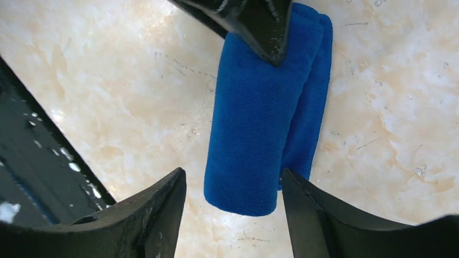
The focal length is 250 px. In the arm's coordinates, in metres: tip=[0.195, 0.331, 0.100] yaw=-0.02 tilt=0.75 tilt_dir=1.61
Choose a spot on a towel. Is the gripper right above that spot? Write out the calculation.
Towel: at (269, 97)
Going straight down, the gripper lands at: (238, 162)
Error right in the image ≈ 0.021 m
Error up in the image ≈ 0.046 m
Image right, in the arm's axes = (cos(yaw), sin(yaw)) = (cos(-0.02), sin(-0.02)) = (1.000, -0.020)
Image up, in the arm's axes = (-sin(yaw), cos(yaw)) = (0.020, 1.000)
Move = error right · image right + error up · image up = 0.021 · (1.000, -0.020) + 0.046 · (0.020, 1.000) = (0.022, 0.046) m
Goal = tip + move = (0.195, 0.331) + (0.022, 0.046) = (0.217, 0.377) m
Distance to move = √(0.022² + 0.046²) = 0.051 m
Lined up (within 0.02 m)? 0.051 ≥ 0.02, so no
